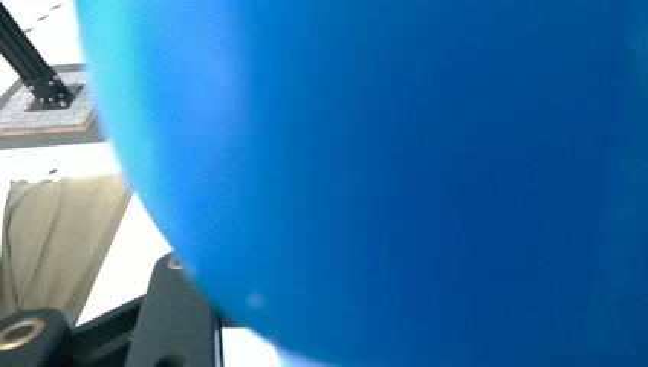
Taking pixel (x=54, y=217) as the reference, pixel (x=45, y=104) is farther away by 0.98 m.
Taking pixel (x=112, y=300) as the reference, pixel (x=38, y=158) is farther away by 1.00 m.
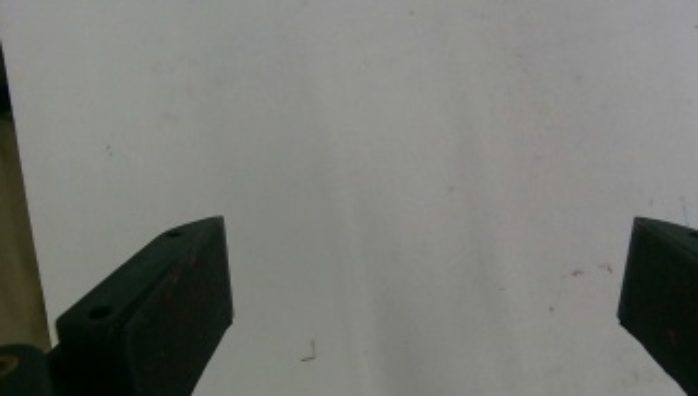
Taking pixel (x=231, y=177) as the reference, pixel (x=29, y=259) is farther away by 0.13 m.
